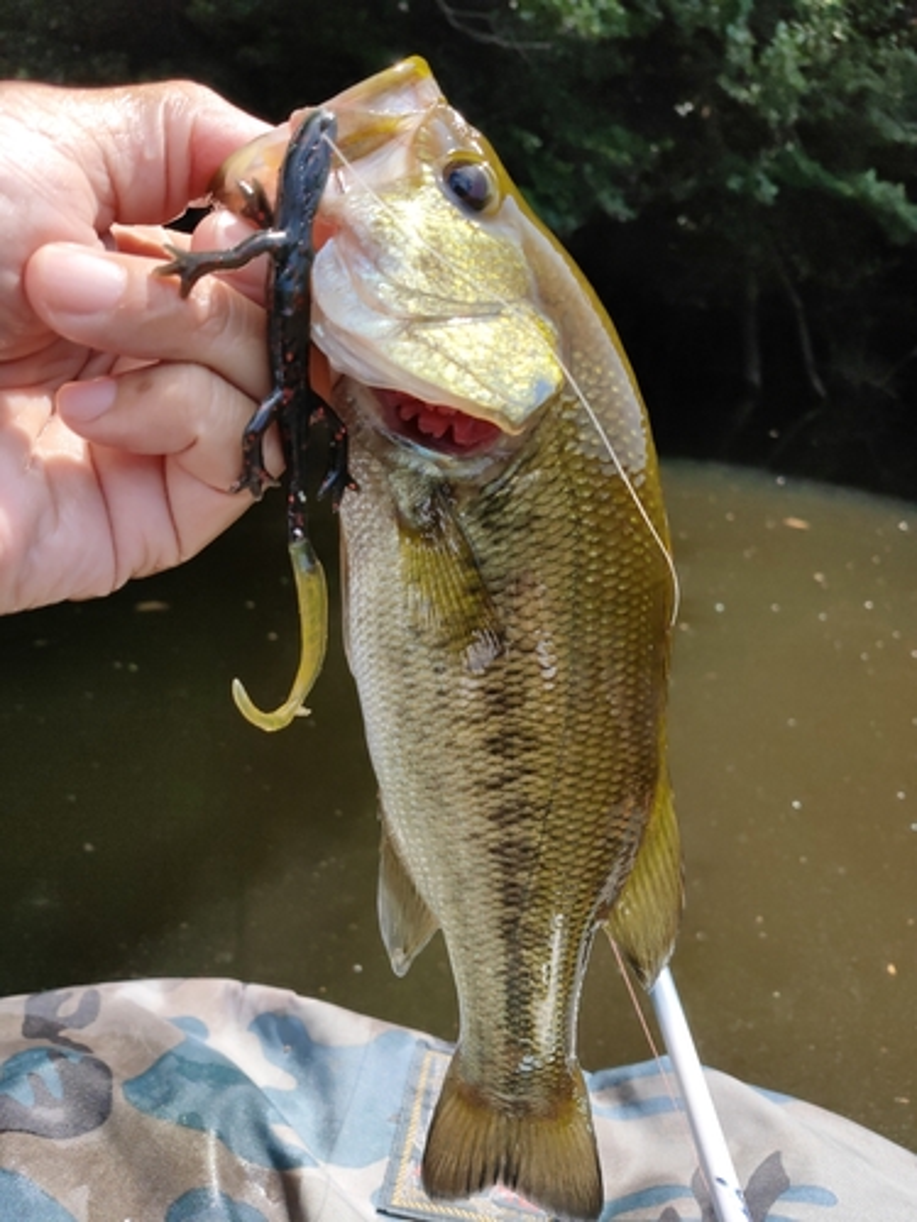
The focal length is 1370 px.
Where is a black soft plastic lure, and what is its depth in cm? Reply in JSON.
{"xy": [284, 375], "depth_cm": 29.5}
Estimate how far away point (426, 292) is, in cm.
29.6
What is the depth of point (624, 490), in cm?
32.3
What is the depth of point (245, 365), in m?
0.32
